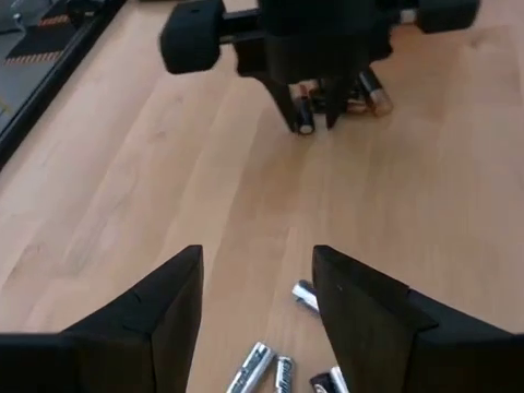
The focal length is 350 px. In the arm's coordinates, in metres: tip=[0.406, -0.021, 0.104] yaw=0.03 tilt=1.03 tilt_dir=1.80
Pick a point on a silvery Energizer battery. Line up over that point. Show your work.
Silvery Energizer battery: at (254, 366)
Spot straight below the gripper: (314, 351)
Offset right in the picture ≈ -0.032 m
Offset up in the picture ≈ -0.007 m
Picture right, in the arm's axes = (cos(yaw), sin(yaw)) = (cos(0.03), sin(0.03)) = (1.000, 0.030)
Picture up, in the arm's axes = (-sin(yaw), cos(yaw)) = (-0.030, 1.000)
Move = offset right × picture right + offset up × picture up = -0.032 × (1.000, 0.030) + (-0.007) × (-0.030, 1.000) = (-0.032, -0.008) m
Target = tip + move = (0.406, -0.021) + (-0.032, -0.008) = (0.374, -0.029) m
Length of the move = √((-0.032)² + (-0.008)²) = 0.033 m
Lined up to begin with (within 0.02 m)? 0.033 ≥ 0.02, so no
